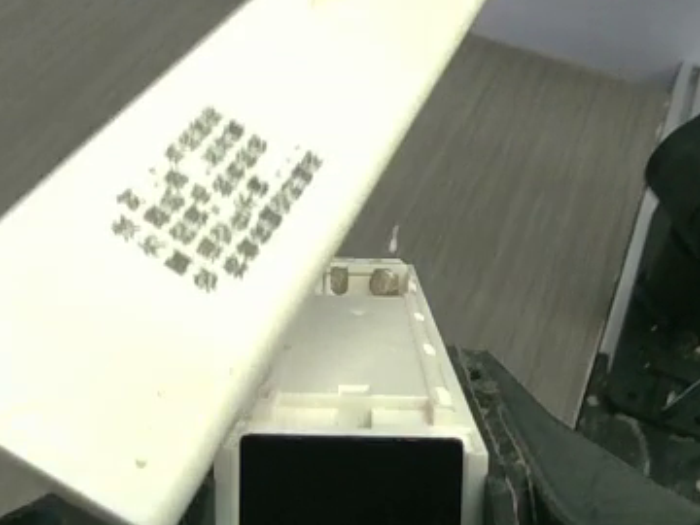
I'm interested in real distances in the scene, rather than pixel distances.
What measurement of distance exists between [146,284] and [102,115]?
597 mm

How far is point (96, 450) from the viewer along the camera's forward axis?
75 millimetres

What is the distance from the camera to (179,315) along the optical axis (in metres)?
0.09

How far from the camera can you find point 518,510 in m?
0.08

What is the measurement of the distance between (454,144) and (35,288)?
59.3cm

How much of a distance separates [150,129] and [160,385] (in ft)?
0.11

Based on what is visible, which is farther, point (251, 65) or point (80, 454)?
point (251, 65)

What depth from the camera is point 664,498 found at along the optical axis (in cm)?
7.8

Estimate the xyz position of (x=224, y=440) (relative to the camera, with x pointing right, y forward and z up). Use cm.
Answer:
(-1.2, 8.4, -1.8)

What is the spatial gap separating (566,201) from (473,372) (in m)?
0.52

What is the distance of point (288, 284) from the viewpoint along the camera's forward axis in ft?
0.31

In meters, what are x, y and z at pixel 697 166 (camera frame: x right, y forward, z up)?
(0.190, 0.450, 0.053)

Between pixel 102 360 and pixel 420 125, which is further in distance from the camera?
pixel 420 125

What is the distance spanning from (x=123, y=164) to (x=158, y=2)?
2.374ft

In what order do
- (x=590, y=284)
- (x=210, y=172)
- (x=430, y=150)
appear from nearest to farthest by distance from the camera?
(x=210, y=172), (x=590, y=284), (x=430, y=150)

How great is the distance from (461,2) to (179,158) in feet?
0.21

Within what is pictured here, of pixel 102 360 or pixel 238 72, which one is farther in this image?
pixel 238 72

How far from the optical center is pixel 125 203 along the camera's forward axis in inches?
3.64

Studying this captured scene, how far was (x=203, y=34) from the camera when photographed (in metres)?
0.74

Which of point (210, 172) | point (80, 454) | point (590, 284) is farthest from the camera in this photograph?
point (590, 284)

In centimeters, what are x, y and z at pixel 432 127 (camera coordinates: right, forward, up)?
(6.7, 67.0, 10.8)

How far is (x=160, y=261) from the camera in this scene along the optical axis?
9.0 centimetres

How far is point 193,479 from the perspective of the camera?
0.257ft
